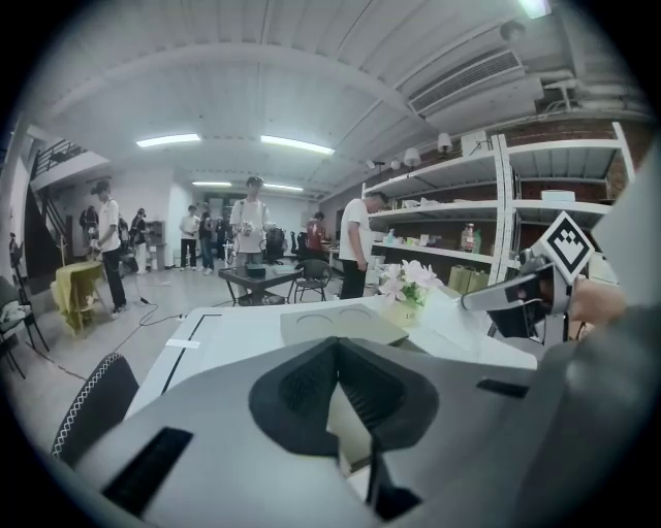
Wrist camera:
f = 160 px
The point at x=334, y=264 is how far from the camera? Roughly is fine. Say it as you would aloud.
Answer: Fifteen feet
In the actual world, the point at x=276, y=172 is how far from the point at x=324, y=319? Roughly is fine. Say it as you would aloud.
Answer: Sixteen feet
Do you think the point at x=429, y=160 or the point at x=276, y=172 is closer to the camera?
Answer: The point at x=429, y=160
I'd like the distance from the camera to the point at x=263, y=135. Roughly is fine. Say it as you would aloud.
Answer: Six feet
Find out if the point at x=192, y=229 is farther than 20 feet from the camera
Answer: No
